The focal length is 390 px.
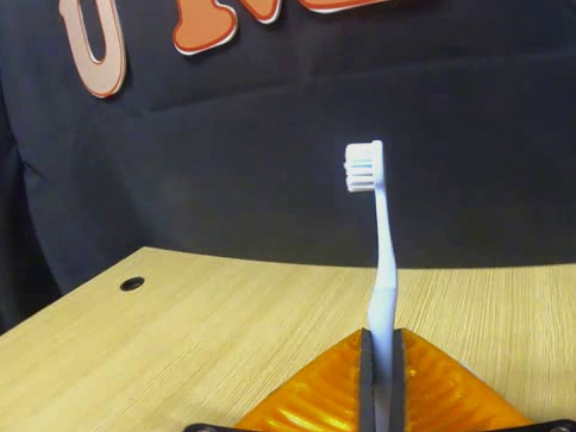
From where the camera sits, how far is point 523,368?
0.27 meters

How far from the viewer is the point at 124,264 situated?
81.3cm

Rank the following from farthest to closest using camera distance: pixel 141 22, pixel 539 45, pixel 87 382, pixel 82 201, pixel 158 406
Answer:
1. pixel 82 201
2. pixel 141 22
3. pixel 87 382
4. pixel 158 406
5. pixel 539 45

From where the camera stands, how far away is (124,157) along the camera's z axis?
705 mm

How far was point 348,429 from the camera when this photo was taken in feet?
0.28

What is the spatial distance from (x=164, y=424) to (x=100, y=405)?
10.9 centimetres

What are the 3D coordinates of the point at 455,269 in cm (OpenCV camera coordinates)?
(21.5, 8.5, 46.6)

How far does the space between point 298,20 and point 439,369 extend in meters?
0.39

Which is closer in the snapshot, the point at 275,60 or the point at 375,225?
the point at 275,60

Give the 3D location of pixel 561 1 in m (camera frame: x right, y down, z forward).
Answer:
(0.226, -0.208, 0.217)

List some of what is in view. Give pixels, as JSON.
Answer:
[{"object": "white toothbrush", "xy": [380, 256]}]

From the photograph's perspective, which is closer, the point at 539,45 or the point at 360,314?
the point at 539,45

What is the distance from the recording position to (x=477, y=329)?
350 millimetres

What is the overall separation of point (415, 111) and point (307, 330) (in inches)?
12.28

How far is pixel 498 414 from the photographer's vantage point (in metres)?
0.08

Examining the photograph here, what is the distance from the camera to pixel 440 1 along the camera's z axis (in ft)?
0.91

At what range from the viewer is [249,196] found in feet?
1.89

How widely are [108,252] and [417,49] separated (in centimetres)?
86.5
